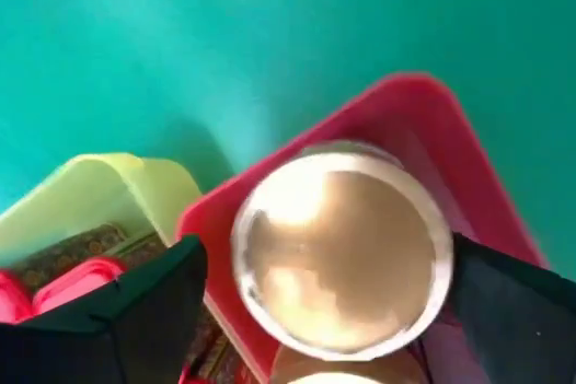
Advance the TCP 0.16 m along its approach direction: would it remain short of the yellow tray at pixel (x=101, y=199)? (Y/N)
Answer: N.
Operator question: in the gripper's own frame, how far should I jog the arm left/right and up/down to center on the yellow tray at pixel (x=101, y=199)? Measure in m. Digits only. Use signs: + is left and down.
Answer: (0.122, 0.021)
